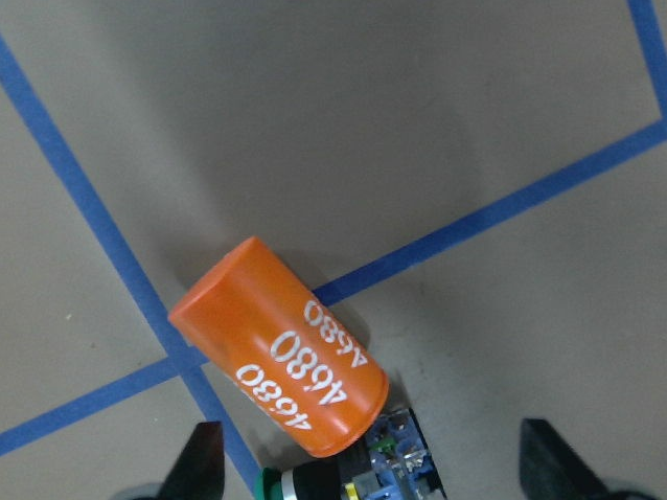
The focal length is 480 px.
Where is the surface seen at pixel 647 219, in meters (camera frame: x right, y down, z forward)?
(0.141, -0.014, 0.216)

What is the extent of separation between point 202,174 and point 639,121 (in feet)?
0.614

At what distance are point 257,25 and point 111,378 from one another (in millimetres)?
162

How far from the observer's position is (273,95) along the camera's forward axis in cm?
19.4

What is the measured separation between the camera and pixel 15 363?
0.693ft

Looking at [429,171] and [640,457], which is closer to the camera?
[429,171]

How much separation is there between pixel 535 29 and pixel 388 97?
66 mm

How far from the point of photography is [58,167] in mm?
195

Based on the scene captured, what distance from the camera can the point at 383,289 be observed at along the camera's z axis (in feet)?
0.702

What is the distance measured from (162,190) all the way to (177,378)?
0.084 metres

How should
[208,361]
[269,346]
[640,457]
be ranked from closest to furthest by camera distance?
[269,346], [208,361], [640,457]

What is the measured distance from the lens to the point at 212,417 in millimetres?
223

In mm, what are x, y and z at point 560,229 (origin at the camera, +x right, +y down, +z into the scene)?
(101, -9, 214)

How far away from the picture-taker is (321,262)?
8.26 inches

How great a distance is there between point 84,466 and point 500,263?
0.212 metres

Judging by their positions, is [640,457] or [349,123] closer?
[349,123]

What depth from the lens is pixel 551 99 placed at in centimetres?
20.1

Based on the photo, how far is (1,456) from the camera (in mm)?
220

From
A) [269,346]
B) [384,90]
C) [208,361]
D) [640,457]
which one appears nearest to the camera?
[269,346]

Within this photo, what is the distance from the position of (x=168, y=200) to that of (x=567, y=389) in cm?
20.3

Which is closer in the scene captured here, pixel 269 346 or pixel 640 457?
pixel 269 346

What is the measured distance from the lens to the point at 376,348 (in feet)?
0.723

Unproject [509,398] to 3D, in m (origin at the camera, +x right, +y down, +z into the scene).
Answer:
(0.084, 0.071, 0.231)
